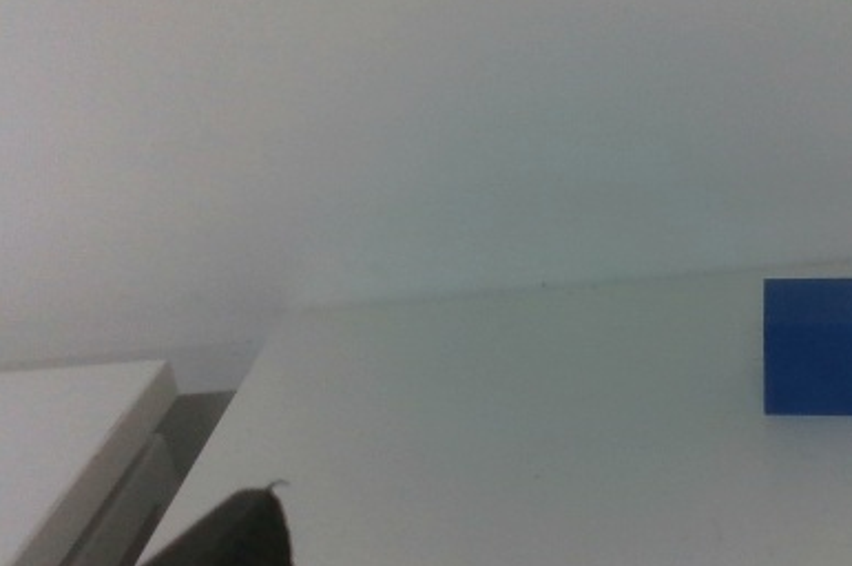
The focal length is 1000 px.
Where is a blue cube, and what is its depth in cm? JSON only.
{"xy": [819, 346], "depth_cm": 47.1}
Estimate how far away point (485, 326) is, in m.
0.625
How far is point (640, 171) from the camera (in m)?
0.632
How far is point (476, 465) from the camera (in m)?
0.484
